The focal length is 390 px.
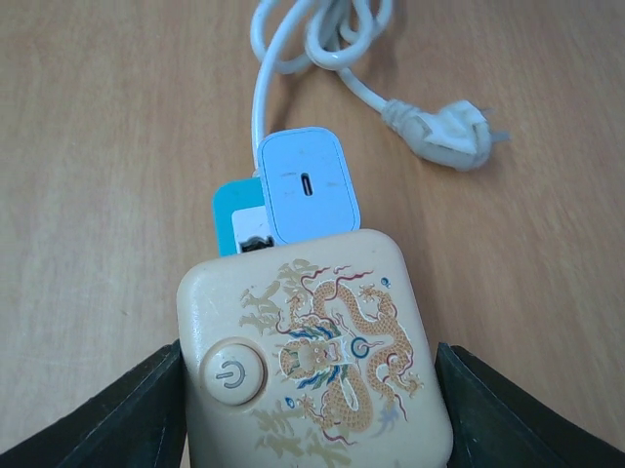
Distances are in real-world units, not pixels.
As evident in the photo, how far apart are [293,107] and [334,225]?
125 mm

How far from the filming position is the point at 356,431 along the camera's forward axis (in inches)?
3.03

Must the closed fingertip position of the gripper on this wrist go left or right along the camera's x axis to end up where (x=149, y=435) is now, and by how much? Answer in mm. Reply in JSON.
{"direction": "left", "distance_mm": 33}

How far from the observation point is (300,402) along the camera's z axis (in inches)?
3.11

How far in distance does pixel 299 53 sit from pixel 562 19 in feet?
0.586

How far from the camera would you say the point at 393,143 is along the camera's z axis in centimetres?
21.2

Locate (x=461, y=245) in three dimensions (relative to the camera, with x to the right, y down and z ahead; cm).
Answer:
(7.6, 0.7, 19.2)

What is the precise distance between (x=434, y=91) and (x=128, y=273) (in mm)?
195

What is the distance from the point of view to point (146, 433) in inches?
2.94

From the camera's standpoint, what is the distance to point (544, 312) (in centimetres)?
18.2

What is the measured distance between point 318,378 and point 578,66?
266 mm

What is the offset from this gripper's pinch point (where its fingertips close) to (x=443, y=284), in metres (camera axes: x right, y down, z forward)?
(0.064, -0.008, 0.089)

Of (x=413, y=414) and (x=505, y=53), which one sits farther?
(x=505, y=53)

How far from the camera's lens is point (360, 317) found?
0.086 m

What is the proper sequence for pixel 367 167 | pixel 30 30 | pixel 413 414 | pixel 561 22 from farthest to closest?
pixel 561 22 > pixel 30 30 > pixel 367 167 > pixel 413 414

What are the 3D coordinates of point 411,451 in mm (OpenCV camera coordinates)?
(20, 44, 76)

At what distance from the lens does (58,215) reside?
0.617ft

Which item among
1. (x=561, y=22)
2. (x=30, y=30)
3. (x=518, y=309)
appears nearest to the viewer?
(x=518, y=309)

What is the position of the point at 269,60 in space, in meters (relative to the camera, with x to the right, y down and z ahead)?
(-0.021, -0.089, 0.200)

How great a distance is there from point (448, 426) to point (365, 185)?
13.8 cm

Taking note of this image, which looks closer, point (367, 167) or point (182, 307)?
point (182, 307)

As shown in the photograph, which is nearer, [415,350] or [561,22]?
[415,350]

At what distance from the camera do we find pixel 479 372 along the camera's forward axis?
0.075 metres

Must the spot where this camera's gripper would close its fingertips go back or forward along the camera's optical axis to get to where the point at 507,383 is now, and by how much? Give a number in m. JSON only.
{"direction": "back", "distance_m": 0.025}

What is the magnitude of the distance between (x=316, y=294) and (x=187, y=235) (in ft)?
0.385

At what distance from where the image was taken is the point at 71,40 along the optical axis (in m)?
0.228

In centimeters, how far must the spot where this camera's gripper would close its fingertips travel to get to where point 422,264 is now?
10.9
